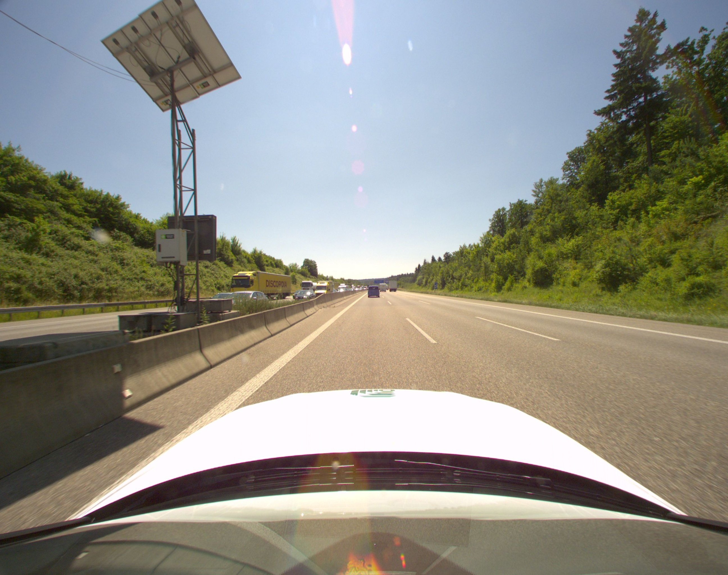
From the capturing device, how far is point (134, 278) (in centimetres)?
3019

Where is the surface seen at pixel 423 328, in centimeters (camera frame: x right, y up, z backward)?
(201, -152, -999)

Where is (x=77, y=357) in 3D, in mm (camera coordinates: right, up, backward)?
(-3324, -804, -3100)

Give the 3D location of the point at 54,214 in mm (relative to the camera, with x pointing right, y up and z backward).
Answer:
(-34125, 7591, -29525)

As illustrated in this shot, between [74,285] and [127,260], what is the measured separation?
9.73 metres

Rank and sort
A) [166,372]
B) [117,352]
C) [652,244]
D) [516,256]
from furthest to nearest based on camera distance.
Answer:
[516,256], [652,244], [166,372], [117,352]

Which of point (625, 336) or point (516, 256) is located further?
point (516, 256)

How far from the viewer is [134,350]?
12.7 feet

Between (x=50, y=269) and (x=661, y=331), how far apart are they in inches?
1492

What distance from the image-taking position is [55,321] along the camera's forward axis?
1539 centimetres

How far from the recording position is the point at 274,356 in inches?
241

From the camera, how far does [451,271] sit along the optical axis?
57.7 meters

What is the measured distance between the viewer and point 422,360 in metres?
5.56

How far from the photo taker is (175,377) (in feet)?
14.5

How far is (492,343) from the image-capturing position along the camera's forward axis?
7122mm

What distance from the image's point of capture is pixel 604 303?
15403 millimetres

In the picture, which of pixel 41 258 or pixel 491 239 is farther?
pixel 491 239

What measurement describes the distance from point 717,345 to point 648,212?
92.7 ft

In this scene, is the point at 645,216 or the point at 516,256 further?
the point at 516,256

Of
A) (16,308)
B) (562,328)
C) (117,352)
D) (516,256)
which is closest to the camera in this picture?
(117,352)

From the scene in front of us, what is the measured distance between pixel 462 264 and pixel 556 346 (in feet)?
171

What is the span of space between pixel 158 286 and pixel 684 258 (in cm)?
4605

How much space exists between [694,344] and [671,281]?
12659mm
